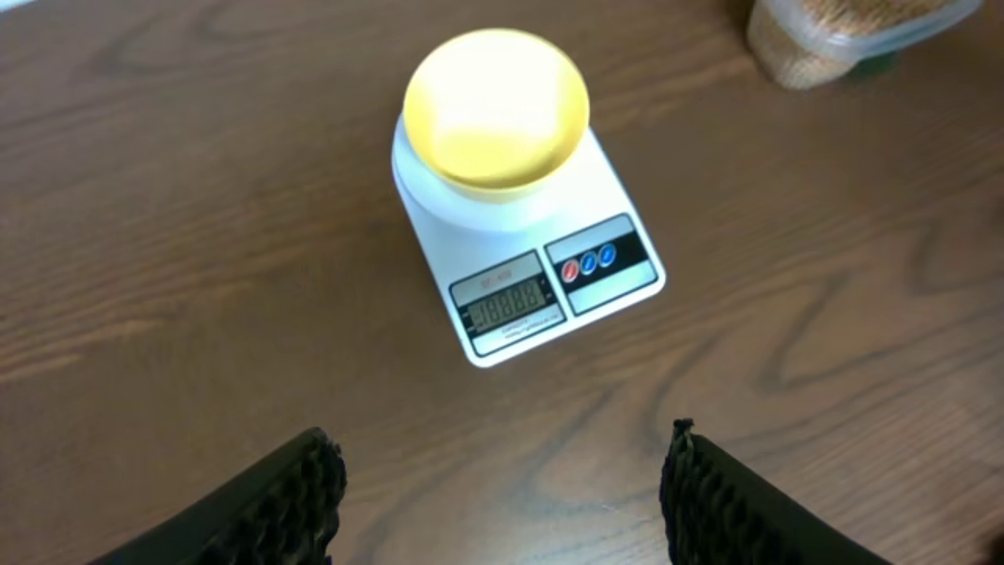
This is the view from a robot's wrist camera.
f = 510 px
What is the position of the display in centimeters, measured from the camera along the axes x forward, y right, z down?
(35.5, 0.9, 1.1)
